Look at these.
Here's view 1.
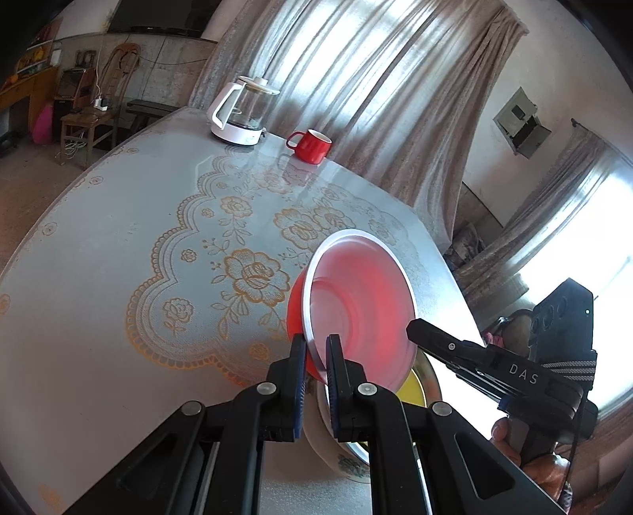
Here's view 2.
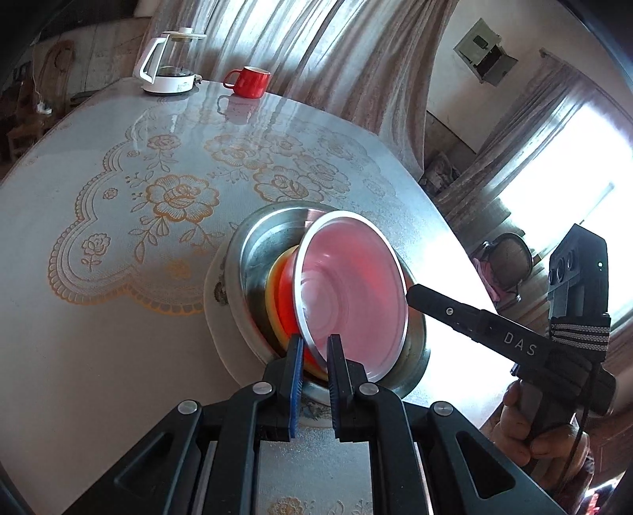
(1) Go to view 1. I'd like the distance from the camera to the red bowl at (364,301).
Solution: Its depth is about 186mm.
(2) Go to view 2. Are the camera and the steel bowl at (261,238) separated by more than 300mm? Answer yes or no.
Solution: No
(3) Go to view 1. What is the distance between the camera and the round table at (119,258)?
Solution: Roughly 209mm.
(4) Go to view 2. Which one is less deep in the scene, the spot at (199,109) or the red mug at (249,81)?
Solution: The spot at (199,109) is nearer the lens.
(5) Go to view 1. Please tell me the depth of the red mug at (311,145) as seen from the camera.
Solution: It's 603mm away.
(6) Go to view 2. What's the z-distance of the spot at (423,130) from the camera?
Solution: It's about 1604mm away.
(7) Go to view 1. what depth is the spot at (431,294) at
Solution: 540mm or so.
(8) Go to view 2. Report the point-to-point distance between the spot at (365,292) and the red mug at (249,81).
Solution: About 636mm.
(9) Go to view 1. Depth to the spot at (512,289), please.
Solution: The camera is 1799mm from the spot at (512,289).
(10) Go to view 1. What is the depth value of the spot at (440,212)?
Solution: I'd estimate 1834mm.
